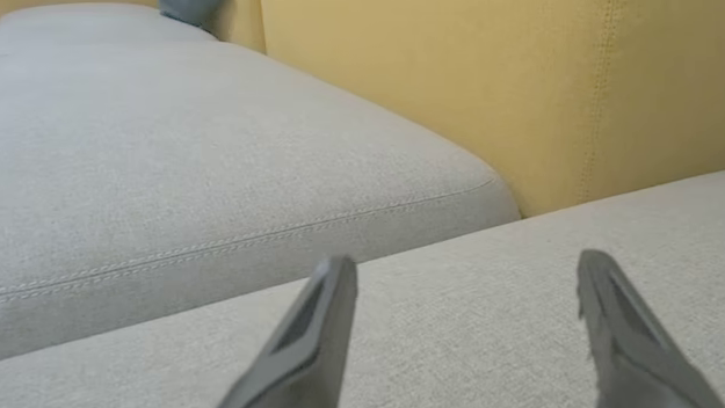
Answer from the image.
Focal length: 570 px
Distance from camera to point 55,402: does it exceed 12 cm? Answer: Yes.
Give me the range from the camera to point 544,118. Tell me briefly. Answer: Looks like 62.0 cm.
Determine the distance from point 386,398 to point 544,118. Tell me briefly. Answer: Around 46.8 cm.
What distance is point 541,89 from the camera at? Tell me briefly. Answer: Point 541,89 sits about 61.5 cm away.
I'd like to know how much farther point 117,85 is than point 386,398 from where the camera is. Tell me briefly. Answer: 65.5 cm behind.
